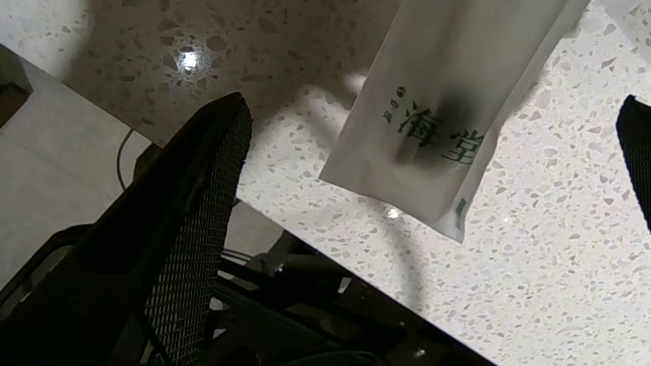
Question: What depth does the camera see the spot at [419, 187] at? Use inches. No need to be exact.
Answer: Depth: 5 in.

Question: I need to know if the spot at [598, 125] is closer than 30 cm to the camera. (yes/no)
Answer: Yes

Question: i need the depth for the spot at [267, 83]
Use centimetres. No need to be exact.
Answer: The camera is 18 cm from the spot at [267, 83].

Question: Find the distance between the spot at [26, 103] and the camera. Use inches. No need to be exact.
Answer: Roughly 46 in.

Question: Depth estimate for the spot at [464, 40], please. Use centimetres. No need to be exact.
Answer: 11 cm from the camera.

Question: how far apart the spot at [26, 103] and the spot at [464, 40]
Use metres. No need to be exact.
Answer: Roughly 1.25 m.

